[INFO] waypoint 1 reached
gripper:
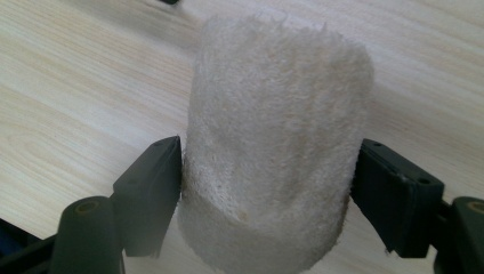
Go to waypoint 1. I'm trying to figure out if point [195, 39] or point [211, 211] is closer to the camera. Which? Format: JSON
{"value": "point [211, 211]"}
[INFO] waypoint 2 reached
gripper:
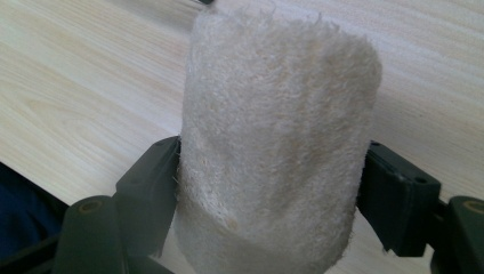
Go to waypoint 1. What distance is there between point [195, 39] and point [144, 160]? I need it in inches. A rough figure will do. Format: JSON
{"value_in": 3}
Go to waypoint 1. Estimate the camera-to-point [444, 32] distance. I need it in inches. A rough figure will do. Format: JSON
{"value_in": 4}
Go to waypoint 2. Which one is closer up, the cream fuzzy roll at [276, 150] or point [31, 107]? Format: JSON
{"value": "cream fuzzy roll at [276, 150]"}
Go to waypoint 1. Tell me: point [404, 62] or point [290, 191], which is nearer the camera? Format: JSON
{"value": "point [290, 191]"}
